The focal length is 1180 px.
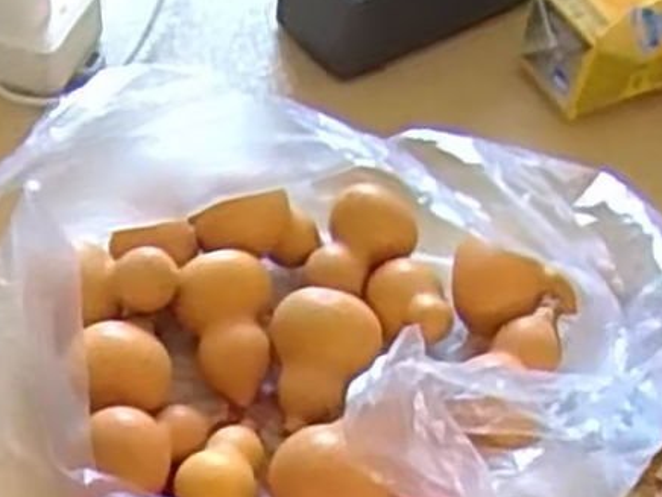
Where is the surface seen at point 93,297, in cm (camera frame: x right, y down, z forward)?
(-8.0, 1.6, 39.6)

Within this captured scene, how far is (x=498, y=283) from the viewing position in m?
0.420

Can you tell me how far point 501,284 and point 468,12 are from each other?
179 millimetres

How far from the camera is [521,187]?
38.1 centimetres

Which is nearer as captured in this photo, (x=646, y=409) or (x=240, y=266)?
(x=646, y=409)

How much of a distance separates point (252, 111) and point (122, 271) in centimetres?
8.0

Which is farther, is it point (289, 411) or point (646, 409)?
point (289, 411)

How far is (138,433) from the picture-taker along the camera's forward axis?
1.213ft

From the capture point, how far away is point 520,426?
1.031ft

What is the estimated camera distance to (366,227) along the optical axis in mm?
436

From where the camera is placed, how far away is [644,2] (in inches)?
19.90

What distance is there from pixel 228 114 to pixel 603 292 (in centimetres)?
12.5

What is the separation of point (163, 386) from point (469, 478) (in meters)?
0.132

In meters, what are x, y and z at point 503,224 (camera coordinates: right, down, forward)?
(0.053, -0.007, 0.367)

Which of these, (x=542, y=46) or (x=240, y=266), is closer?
(x=240, y=266)

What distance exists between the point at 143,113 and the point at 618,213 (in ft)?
0.515

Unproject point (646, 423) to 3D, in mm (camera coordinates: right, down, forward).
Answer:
(85, 47, 319)

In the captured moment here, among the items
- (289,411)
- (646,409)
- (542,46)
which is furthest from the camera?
(542,46)

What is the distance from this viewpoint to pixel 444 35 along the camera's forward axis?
0.558 metres

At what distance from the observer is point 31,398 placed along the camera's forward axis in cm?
34.7

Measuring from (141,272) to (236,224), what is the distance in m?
0.043

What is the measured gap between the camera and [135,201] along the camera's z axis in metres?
0.389

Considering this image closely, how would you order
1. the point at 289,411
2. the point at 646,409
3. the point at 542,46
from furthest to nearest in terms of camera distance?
the point at 542,46
the point at 289,411
the point at 646,409
